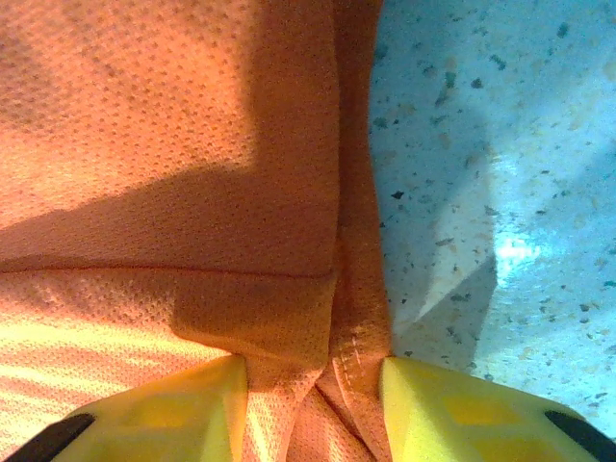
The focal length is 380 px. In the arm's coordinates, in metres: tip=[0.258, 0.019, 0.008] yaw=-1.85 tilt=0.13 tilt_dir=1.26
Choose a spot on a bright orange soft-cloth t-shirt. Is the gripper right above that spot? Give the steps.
Bright orange soft-cloth t-shirt: at (189, 220)
Spot straight below the gripper: (315, 374)
Error right in the image ≈ -0.024 m
Error up in the image ≈ 0.042 m
Image right, in the arm's axes = (cos(yaw), sin(yaw)) = (cos(-1.85), sin(-1.85)) = (-0.276, -0.961)
Image up, in the arm's axes = (-sin(yaw), cos(yaw)) = (0.961, -0.276)
Move = error right × image right + error up × image up = -0.024 × (-0.276, -0.961) + 0.042 × (0.961, -0.276) = (0.047, 0.011) m
Target = tip + move = (0.258, 0.019) + (0.047, 0.011) = (0.305, 0.030) m
Length of the move = √(0.047² + 0.011²) = 0.048 m
Lined up (within 0.02 m)? 0.048 ≥ 0.02, so no
